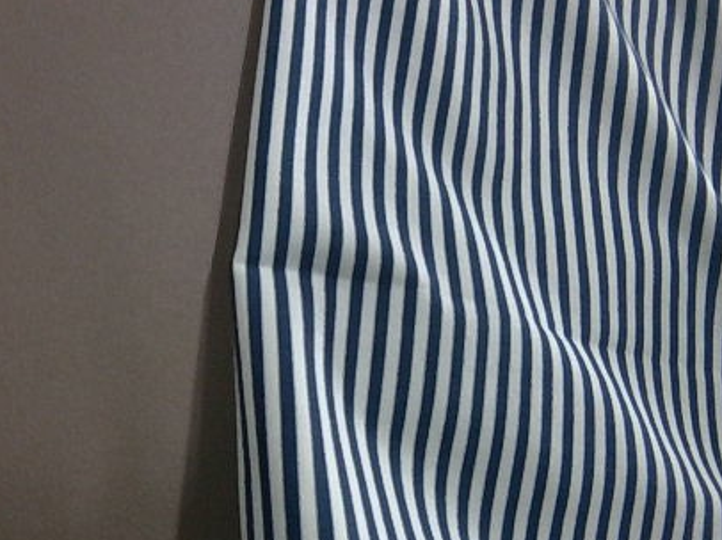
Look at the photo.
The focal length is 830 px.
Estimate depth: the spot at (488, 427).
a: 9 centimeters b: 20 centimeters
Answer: b
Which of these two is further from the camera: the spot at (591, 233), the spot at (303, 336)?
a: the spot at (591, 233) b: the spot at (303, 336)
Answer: a
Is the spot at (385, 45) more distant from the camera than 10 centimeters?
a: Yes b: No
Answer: a
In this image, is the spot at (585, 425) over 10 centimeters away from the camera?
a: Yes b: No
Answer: a
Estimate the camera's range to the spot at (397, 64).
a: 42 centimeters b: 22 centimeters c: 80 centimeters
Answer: b
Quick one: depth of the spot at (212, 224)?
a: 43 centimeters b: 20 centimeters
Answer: b
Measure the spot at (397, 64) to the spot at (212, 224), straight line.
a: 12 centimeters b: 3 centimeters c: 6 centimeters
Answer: c
